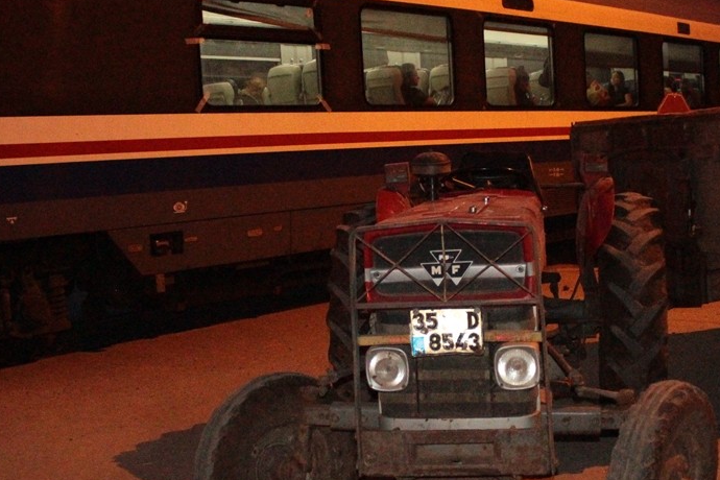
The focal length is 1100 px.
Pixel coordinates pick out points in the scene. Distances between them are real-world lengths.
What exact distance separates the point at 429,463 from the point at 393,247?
36.7 inches

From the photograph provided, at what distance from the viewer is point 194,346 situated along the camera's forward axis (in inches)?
393

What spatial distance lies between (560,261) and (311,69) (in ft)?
17.5

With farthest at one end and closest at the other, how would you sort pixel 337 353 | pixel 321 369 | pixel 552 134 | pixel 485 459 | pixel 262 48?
pixel 552 134
pixel 262 48
pixel 321 369
pixel 337 353
pixel 485 459

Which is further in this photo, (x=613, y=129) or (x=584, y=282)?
(x=613, y=129)

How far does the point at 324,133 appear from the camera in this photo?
10.8m

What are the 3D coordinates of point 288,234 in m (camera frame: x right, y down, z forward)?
(-0.68, -0.05, 10.66)

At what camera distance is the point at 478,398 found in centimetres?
461

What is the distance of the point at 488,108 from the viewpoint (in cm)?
1255

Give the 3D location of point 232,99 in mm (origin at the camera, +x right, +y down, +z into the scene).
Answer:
(-1153, -1269, 10103)

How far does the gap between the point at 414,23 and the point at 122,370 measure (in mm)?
4922

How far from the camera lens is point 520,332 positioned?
4.50 metres

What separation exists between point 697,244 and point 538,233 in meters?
2.20

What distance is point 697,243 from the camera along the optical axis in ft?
21.7

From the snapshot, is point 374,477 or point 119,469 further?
point 119,469

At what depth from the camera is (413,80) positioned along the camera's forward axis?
461 inches

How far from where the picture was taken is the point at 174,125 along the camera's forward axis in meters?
9.66

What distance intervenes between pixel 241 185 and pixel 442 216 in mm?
5601

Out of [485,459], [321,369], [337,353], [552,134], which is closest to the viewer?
[485,459]

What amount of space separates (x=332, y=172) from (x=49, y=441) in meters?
4.53

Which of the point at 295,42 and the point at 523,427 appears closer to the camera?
the point at 523,427

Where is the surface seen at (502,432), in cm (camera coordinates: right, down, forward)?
(57, 77, 435)

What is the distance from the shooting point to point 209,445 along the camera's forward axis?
4621 mm
